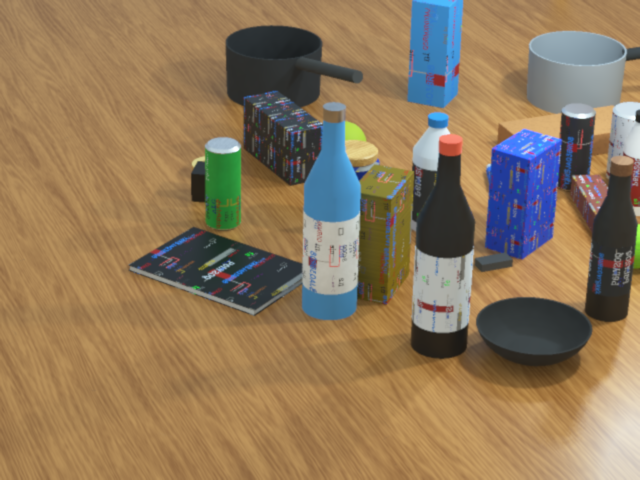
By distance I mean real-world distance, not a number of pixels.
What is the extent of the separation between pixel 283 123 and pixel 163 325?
51.6 cm

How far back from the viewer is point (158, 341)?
240.9 cm

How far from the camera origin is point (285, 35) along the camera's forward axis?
10.589ft

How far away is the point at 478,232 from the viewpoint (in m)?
2.717

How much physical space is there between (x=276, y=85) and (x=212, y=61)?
263mm

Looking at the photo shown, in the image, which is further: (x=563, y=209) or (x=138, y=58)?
(x=138, y=58)

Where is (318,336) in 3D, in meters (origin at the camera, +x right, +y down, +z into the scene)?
(-0.002, 0.130, 2.429)

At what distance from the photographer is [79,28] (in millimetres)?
3459

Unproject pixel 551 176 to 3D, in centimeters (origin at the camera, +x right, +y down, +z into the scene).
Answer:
(33.9, -9.3, 264.0)

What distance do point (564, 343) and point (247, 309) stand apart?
17.12 inches

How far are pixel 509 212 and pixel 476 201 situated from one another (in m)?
0.195

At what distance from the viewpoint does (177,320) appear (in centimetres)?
246.0

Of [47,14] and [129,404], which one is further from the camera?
[47,14]

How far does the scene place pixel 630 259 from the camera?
96.31 inches

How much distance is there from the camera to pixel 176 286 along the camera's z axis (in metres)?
2.543

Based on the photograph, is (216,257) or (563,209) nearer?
(216,257)

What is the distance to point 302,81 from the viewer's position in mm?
3112
